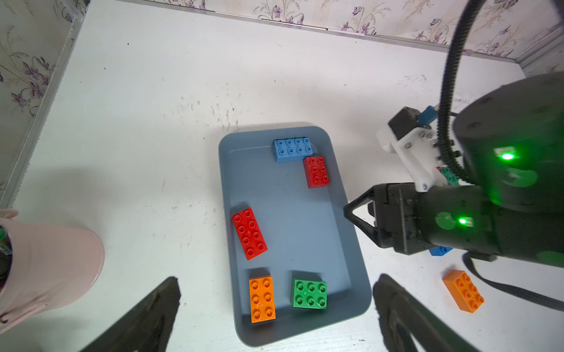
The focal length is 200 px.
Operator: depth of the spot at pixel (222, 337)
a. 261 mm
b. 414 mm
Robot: a
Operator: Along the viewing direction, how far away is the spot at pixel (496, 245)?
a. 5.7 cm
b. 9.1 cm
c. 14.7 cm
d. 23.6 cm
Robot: c
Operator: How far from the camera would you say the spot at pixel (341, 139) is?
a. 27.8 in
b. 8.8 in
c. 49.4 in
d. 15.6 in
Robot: d
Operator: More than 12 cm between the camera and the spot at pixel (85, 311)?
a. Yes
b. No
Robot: a
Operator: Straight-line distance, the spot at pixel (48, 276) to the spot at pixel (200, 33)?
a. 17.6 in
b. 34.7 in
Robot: a
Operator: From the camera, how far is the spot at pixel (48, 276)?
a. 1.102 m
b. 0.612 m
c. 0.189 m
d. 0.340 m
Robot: c
